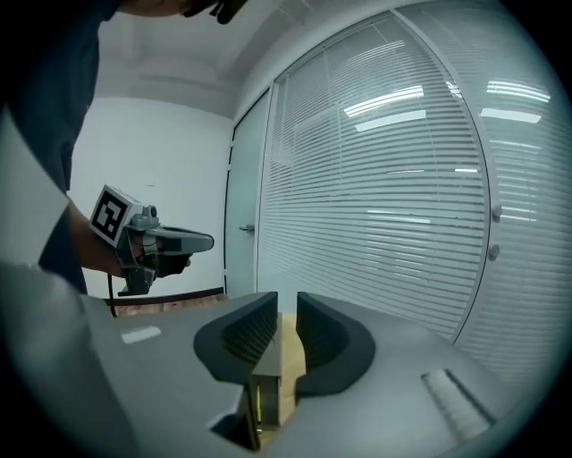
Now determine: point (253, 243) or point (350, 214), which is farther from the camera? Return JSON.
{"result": "point (253, 243)"}
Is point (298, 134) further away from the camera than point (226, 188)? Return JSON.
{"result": false}
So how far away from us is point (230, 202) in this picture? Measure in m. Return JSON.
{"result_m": 1.503}
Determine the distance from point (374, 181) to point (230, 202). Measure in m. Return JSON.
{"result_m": 1.463}
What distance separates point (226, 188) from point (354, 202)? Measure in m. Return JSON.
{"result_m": 1.592}
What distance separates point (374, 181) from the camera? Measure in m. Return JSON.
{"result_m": 0.412}
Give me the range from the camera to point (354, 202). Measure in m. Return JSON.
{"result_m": 0.470}
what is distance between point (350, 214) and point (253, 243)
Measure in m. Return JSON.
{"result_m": 0.792}
